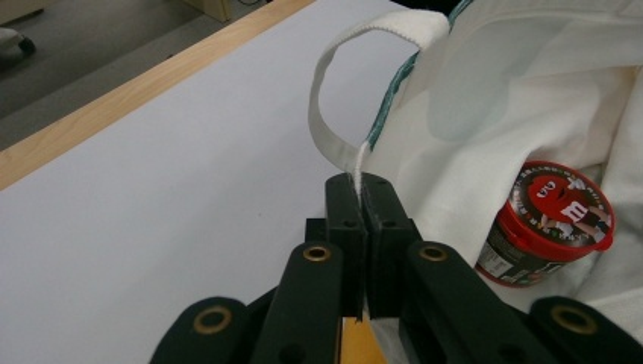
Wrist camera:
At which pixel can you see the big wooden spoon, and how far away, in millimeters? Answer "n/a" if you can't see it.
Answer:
n/a
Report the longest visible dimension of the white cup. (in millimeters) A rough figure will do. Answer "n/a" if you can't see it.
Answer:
n/a
What's the overall length of the cup, in millimeters? A rough figure will do. Answer "n/a" if you can't see it.
Answer:
It comes to about 85 mm.
